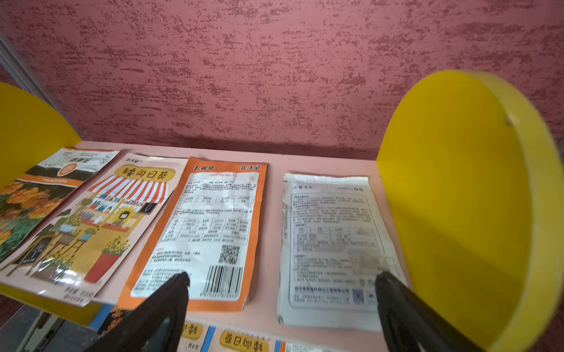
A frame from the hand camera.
Query: Figure out the length of the white seed bag at (332,243). In mm, please.
Result: Approx. 150 mm.
Query: Quick check: width of the white seed bag at (332,243) (mm)?
Result: Approx. 105 mm.
Query: depth of the orange-bordered bag at (210,232)
In mm, please.
Result: Approx. 199 mm.
